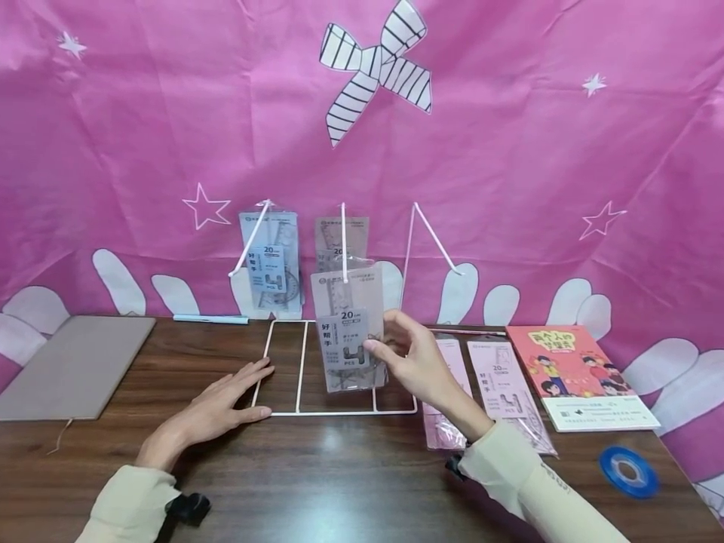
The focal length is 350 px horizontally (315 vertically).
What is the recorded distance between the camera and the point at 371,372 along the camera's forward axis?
0.49 meters

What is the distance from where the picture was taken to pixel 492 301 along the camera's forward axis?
676 millimetres

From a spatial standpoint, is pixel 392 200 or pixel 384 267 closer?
pixel 392 200

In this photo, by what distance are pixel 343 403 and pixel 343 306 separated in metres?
0.22

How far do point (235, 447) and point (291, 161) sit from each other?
0.44m

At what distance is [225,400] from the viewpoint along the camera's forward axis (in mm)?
484

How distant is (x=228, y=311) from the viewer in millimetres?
668

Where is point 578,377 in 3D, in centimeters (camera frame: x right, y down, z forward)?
(38.3, 20.7, 60.7)

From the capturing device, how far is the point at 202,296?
64.1cm

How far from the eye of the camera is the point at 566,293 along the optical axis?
26.33 inches

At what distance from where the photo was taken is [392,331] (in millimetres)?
469

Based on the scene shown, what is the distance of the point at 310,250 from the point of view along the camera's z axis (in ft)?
1.89

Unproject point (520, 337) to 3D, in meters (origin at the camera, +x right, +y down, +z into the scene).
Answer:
(0.313, 0.144, 0.678)

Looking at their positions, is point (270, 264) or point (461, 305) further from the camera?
point (461, 305)

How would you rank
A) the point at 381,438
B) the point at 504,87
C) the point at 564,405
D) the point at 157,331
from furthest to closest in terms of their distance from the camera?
the point at 157,331 → the point at 564,405 → the point at 381,438 → the point at 504,87

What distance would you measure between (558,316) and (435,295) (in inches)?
10.67

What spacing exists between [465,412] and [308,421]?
250mm

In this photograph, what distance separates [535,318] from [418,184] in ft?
1.38

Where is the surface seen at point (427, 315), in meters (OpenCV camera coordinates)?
(0.133, 0.097, 0.696)

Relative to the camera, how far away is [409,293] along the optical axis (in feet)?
2.17

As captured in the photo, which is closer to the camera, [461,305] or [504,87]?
[504,87]

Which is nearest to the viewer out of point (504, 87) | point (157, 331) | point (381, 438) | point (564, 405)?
point (504, 87)

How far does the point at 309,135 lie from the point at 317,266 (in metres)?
0.23
